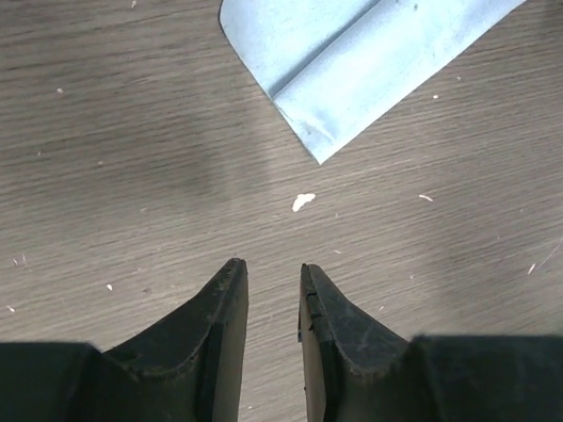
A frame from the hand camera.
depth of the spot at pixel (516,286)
Approximately 11.7 inches
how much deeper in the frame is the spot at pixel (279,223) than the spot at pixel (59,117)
Approximately 2.2 inches
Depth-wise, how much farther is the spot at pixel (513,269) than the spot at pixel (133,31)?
Approximately 6.0 inches
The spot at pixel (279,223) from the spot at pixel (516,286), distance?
Approximately 7.5 inches
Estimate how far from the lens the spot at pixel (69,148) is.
Approximately 5.6 inches
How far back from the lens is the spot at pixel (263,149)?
Approximately 6.7 inches
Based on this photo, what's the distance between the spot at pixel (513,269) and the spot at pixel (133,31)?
Approximately 10.0 inches
